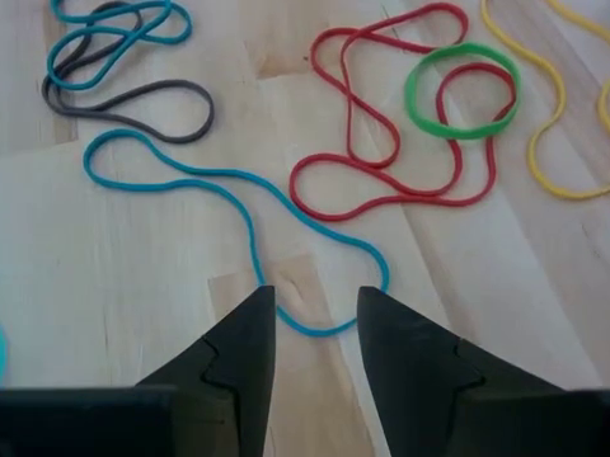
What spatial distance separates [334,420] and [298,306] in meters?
0.043

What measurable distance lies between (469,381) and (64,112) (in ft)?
0.654

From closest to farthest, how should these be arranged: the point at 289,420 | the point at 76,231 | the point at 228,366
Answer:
the point at 228,366
the point at 289,420
the point at 76,231

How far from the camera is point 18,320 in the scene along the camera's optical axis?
0.488ft

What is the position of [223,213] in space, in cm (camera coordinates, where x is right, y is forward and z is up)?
(-3.5, 17.2, 0.6)

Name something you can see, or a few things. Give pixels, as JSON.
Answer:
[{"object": "long blue band", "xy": [252, 239]}, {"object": "green ring", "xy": [459, 93]}]

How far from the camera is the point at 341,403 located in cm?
14.8

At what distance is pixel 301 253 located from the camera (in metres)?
0.168

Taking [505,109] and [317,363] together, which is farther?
[505,109]

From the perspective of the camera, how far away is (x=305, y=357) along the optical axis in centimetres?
15.3

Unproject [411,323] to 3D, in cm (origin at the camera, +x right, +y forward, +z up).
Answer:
(2.1, 8.3, -1.9)

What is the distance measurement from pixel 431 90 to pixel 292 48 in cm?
7.2

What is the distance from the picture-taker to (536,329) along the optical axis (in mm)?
163

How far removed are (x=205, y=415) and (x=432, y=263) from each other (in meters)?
0.144

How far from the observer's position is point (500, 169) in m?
0.190

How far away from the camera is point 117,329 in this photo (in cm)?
15.1

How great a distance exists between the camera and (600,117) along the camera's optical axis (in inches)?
8.09

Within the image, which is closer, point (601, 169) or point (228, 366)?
point (228, 366)
